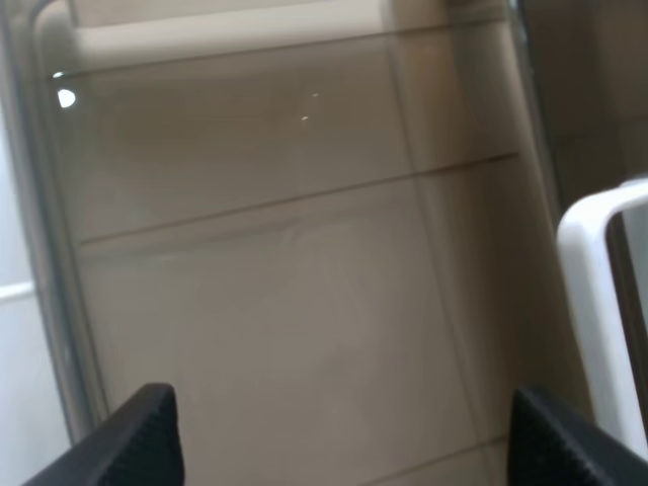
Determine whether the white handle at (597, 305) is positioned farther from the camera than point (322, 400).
No.

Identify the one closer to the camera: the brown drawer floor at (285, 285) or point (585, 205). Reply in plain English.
Of the brown drawer floor at (285, 285) and point (585, 205), nearest the camera position is point (585, 205).

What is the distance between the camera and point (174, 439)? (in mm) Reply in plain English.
The distance between the lens and point (174, 439) is 115 mm.

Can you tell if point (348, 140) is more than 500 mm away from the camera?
No.

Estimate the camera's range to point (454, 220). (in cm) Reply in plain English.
From where the picture was taken, point (454, 220) is about 30.3 cm away.

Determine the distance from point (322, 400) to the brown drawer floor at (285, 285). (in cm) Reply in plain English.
The actual distance between point (322, 400) and the brown drawer floor at (285, 285) is close to 5.6 cm.

